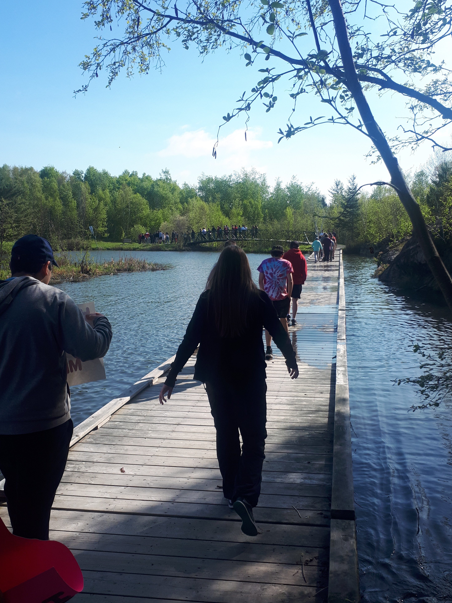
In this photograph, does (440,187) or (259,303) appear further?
(440,187)

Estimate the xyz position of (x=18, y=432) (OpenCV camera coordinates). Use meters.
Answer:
(-0.93, 0.59, 2.26)

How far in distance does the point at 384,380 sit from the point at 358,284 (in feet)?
55.6

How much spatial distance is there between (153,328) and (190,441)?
10.6m

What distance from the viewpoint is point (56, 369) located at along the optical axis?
2347 millimetres

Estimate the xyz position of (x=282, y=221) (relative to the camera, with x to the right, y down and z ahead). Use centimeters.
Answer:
(847, -1192, 7434)

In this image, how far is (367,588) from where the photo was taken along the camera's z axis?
4.03 meters

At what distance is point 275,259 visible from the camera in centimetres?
794

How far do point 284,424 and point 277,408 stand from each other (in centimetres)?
65

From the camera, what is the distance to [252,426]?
126 inches

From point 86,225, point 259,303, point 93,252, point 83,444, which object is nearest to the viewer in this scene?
point 259,303

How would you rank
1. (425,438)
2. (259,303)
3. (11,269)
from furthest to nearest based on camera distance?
(425,438) → (259,303) → (11,269)

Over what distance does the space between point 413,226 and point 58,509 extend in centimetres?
311

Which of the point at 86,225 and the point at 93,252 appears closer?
the point at 93,252

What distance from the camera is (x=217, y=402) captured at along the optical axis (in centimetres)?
326

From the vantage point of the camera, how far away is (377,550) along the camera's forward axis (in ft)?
14.9

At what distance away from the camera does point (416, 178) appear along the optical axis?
191ft

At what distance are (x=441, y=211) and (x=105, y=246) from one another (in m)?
57.4

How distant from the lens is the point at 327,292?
18.5m

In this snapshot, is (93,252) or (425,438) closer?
(425,438)

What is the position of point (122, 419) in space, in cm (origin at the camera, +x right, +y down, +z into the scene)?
(-118, 134, 572)

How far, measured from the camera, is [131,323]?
16.4 m

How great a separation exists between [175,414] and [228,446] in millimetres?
2588
